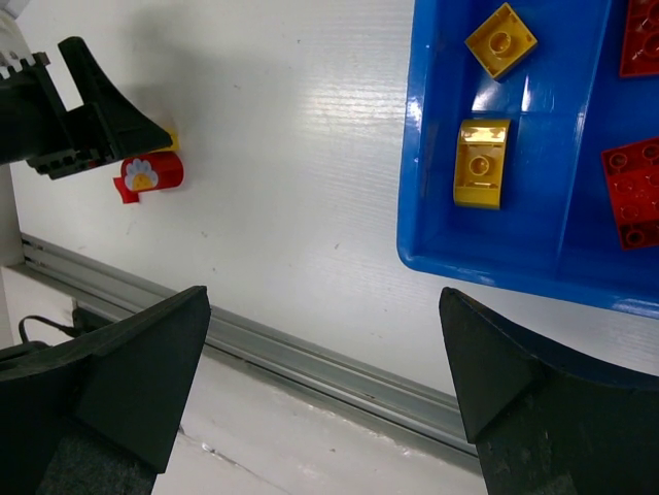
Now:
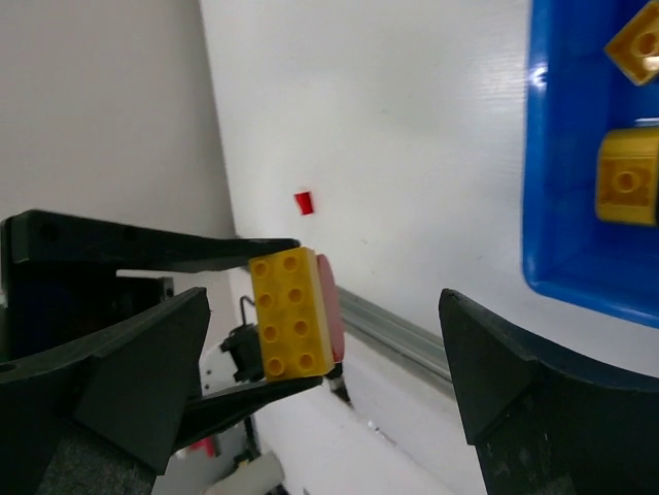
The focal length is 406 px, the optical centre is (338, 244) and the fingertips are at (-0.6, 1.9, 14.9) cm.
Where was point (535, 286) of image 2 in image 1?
[410, 261]
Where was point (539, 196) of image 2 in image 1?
[415, 175]
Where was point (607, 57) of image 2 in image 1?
[467, 49]
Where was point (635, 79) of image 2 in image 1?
[489, 73]
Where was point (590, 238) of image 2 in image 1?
[447, 220]
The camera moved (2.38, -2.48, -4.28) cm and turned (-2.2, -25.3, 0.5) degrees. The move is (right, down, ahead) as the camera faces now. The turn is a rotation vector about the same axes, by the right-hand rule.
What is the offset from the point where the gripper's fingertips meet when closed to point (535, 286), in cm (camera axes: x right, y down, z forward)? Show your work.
Match in image 1: (410, 261)
Lens distortion: small
Corrected for the turn = (410, 261) rotated by (2.2, 25.3, -0.5) degrees = (626, 245)
Disparity in x = 626 - 535 = 91 px
Pixels from centre = 626 - 338 = 288 px
Depth = (focal length * move right - pixels from centre * move ahead) / disparity = (406 * 2.38 - 288 * (-4.28)) / 91 = (966.28 - (-1232.64)) / 91 = 2198.92 / 91 = 24.2 cm
Right of the camera ~ 11.9 cm
Down from the camera ~ 2.5 cm
From the fingertips = (right, down, depth) - fingertips = (11.9, 2.5, 24.2) - (-0.6, 1.9, 14.9) = (12.5, 0.6, 9.3) cm
Between the fingers? no
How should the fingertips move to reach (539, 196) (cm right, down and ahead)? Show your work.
Match in image 1: (415, 175)
Lens distortion: small
Corrected for the turn = (415, 175) rotated by (2.2, 25.3, -0.5) degrees = (634, 140)
Disparity in x = 634 - 539 = 95 px
Pixels from centre = 634 - 338 = 296 px
Depth = (focal length * move right - pixels from centre * move ahead) / disparity = (406 * 2.38 - 296 * (-4.28)) / 95 = (966.28 - (-1266.88)) / 95 = 2233.16 / 95 = 23.5 cm
Right of the camera = (x - centre x) * depth / focal length = (539 - 338) * 23.5 / 406 = 11.6 cm
Down from the camera = (y - centre y) * depth / focal length = (196 - 244) * 23.5 / 406 = -2.8 cm
From the fingertips = (right, down, depth) - fingertips = (11.6, -2.8, 23.5) - (-0.6, 1.9, 14.9) = (12.2, -4.7, 8.6) cm
Between the fingers? no
